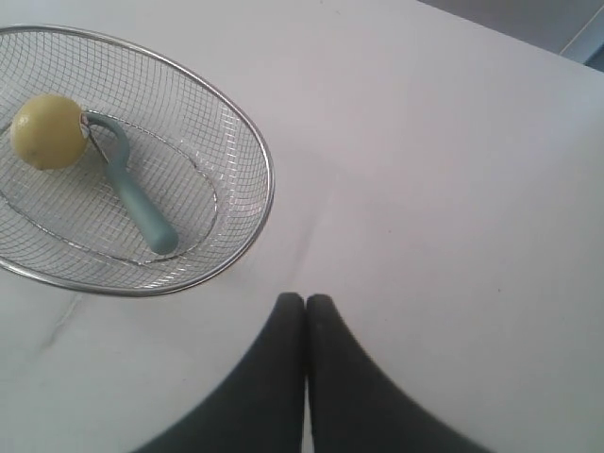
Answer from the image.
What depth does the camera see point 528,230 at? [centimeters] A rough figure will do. 48 centimeters
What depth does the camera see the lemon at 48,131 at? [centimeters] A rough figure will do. 37 centimeters
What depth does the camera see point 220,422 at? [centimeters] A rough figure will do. 7 centimeters
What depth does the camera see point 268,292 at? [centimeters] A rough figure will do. 41 centimeters
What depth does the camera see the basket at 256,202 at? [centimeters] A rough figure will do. 40 centimeters
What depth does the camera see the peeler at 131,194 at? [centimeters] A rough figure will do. 40 centimeters
